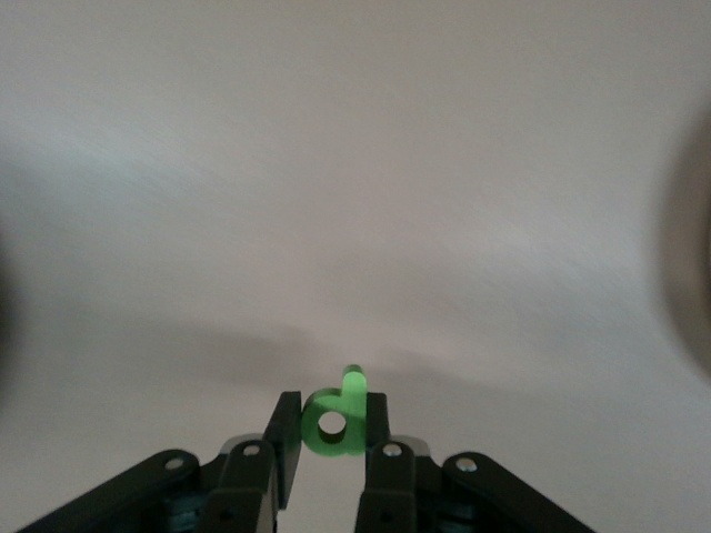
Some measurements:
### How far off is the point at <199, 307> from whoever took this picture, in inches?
Close to 8 in.

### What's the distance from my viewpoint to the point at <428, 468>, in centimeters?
I'd estimate 12 cm.

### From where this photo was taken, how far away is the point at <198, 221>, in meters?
The depth is 0.20 m.

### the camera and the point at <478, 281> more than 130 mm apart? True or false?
True.

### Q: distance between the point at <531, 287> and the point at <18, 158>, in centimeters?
Just about 25 cm.

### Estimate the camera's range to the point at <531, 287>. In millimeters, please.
Looks like 212 mm.

